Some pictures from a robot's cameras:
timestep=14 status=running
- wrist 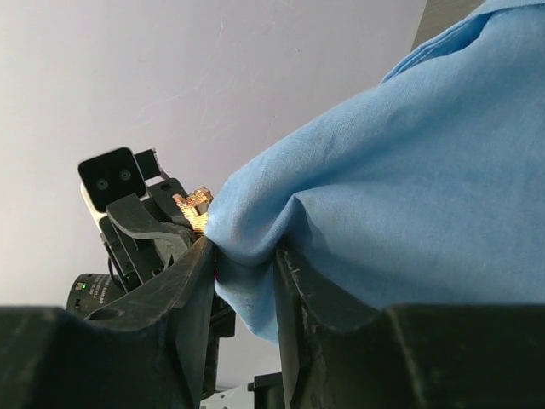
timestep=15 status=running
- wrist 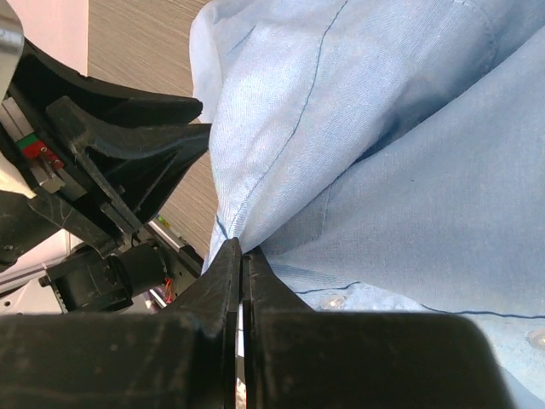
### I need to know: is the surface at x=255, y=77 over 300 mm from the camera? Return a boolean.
false

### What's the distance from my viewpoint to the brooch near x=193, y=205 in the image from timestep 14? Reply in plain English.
The distance from the camera to the brooch near x=193, y=205 in the image from timestep 14 is 242 mm.

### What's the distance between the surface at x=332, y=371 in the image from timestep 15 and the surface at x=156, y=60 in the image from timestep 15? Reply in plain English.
distance from the surface at x=332, y=371 in the image from timestep 15 to the surface at x=156, y=60 in the image from timestep 15 is roughly 443 mm

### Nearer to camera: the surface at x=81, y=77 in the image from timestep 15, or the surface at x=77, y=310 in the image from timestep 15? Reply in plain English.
Between the surface at x=81, y=77 in the image from timestep 15 and the surface at x=77, y=310 in the image from timestep 15, the one more in the foreground is the surface at x=81, y=77 in the image from timestep 15.

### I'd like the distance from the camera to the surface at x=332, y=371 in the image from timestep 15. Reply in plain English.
From the lens, the surface at x=332, y=371 in the image from timestep 15 is about 31 mm away.

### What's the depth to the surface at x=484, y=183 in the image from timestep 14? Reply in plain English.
The distance from the camera to the surface at x=484, y=183 in the image from timestep 14 is 139 mm.

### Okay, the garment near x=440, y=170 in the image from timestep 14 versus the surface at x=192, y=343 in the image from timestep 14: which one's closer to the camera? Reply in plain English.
Between the garment near x=440, y=170 in the image from timestep 14 and the surface at x=192, y=343 in the image from timestep 14, the one that comes first in depth is the surface at x=192, y=343 in the image from timestep 14.

